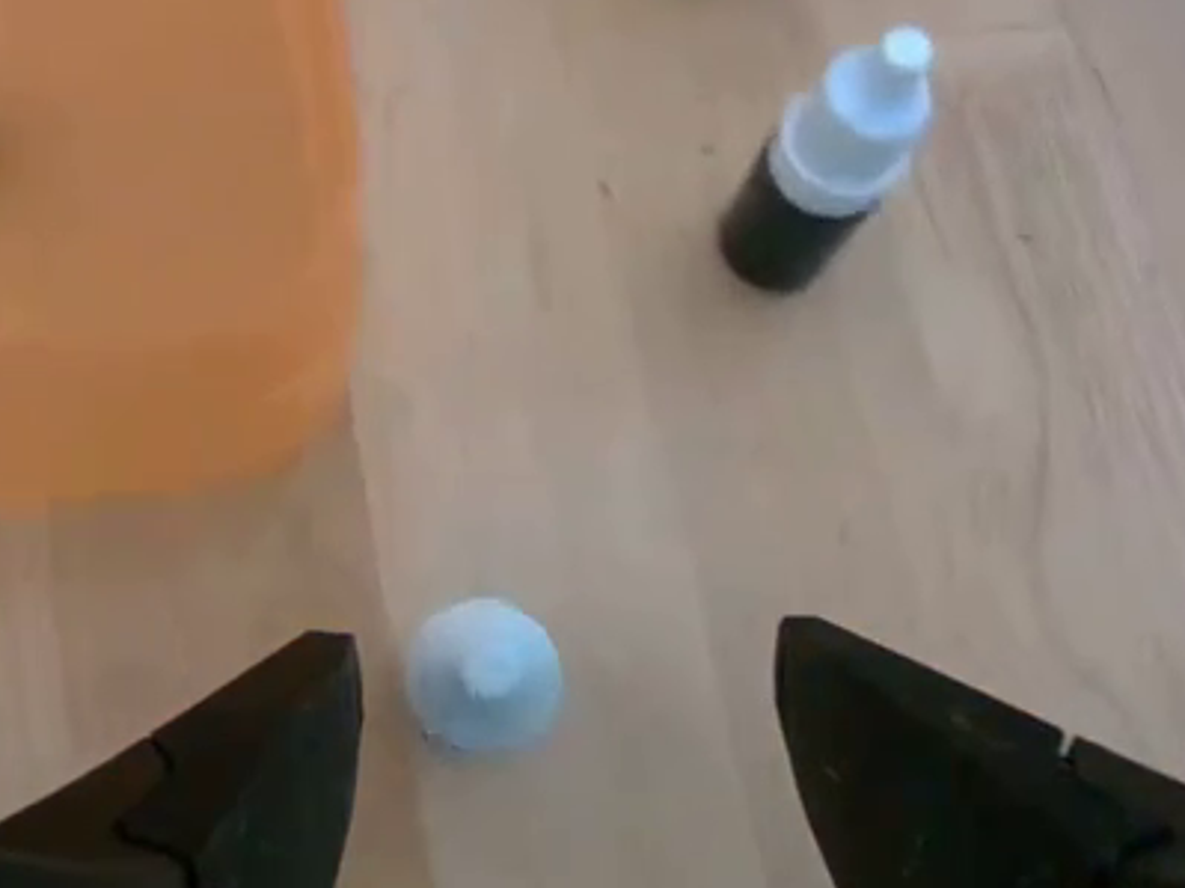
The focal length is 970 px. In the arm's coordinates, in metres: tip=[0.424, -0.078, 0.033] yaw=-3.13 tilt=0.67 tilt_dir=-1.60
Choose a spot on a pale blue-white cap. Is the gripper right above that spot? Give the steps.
Pale blue-white cap: pixel (482, 678)
Where the gripper would land: (551, 680)
Gap right in the image ≈ -0.010 m
Gap up in the image ≈ 0.000 m
Image right, in the arm's axes = (cos(yaw), sin(yaw)) = (cos(-3.13), sin(-3.13)) = (-1.000, -0.012)
Image up, in the arm's axes = (-sin(yaw), cos(yaw)) = (0.012, -1.000)
Move = gap right * image right + gap up * image up = -0.010 * (-1.000, -0.012) + 0.000 * (0.012, -1.000) = (0.010, 0.000) m
New position = tip + move = (0.424, -0.078) + (0.010, 0.000) = (0.434, -0.078) m
Distance to move = sqrt(0.010^2 + 0.000^2) = 0.010 m
Lined up (within 0.02 m)? 0.010 < 0.02, so yes
